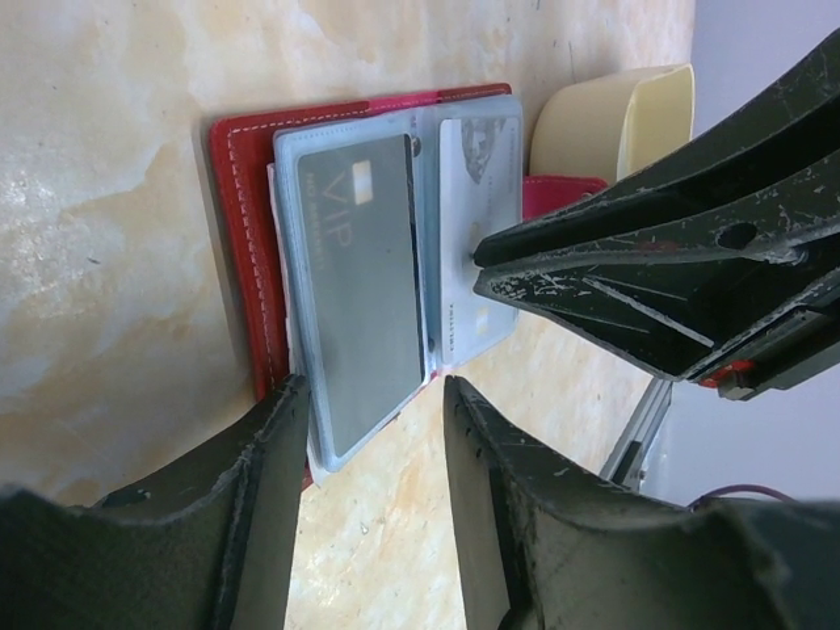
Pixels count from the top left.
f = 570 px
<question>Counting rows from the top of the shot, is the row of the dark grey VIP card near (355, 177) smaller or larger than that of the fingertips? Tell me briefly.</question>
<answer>The row number is smaller for the dark grey VIP card near (355, 177).</answer>
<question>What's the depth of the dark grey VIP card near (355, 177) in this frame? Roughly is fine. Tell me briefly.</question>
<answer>Maybe 15 cm.</answer>
